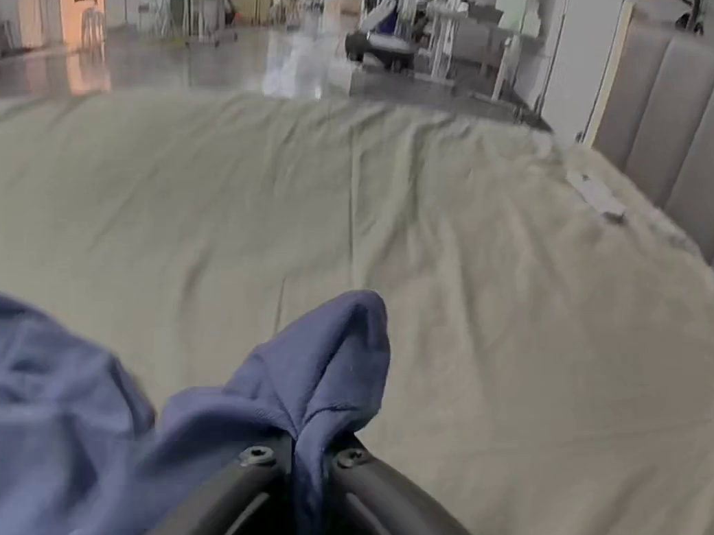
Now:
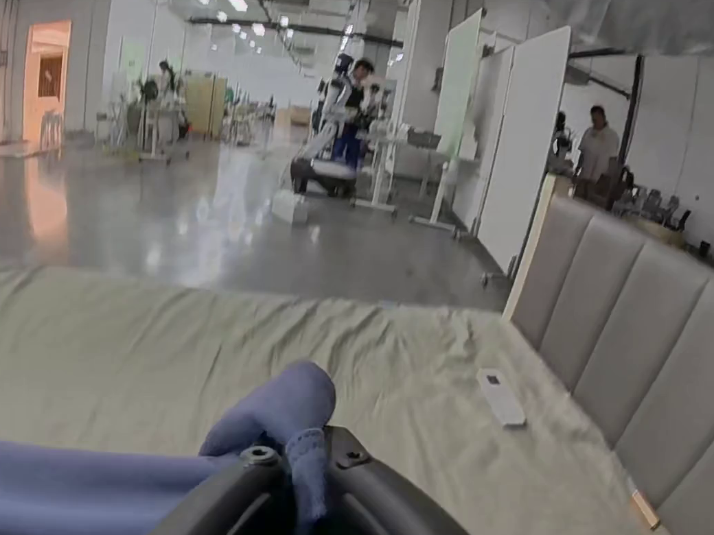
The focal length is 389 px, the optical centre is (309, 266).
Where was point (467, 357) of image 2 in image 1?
[555, 161]
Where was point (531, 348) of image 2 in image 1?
[616, 169]
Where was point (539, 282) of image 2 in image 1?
[620, 104]
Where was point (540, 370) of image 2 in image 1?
[628, 187]
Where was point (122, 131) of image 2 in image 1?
[166, 21]
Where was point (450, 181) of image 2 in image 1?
[512, 62]
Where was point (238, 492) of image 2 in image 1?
on the gripper
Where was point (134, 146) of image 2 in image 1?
[180, 33]
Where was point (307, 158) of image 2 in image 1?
[363, 32]
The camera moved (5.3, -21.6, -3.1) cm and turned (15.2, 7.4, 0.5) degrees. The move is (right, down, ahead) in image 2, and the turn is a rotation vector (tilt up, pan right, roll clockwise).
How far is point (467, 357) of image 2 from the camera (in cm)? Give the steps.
In image 1: (555, 161)
Lens distortion: too large to triangulate
Depth by eye ≈ 77.2 cm
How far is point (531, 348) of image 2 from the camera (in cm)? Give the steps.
In image 1: (616, 169)
Lens distortion: too large to triangulate
Depth by eye ≈ 80.6 cm
